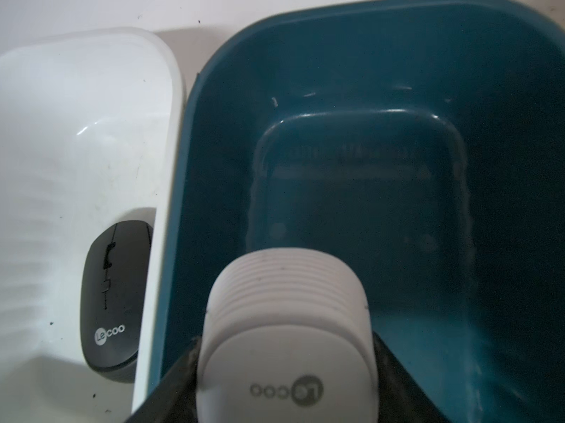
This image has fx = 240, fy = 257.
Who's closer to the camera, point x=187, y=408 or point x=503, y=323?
Point x=187, y=408.
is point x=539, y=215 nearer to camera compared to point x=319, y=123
Yes.
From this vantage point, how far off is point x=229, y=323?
6.9 cm.
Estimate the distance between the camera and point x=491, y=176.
12.5 cm.
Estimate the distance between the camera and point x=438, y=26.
10.6 cm.
